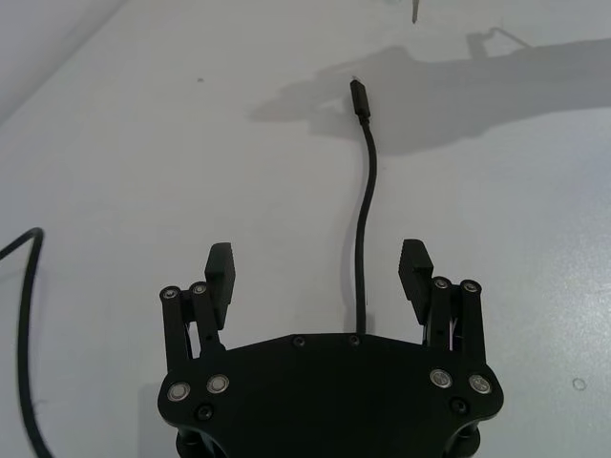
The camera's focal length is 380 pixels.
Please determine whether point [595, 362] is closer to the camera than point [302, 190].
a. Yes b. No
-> a.
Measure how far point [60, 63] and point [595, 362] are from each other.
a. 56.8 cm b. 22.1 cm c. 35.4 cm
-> a.
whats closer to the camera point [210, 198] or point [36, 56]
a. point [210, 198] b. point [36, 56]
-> a.
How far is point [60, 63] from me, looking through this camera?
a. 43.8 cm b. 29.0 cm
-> a.
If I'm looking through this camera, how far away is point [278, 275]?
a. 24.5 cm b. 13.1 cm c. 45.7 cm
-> a.
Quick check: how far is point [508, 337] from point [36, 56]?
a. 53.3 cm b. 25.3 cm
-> a.
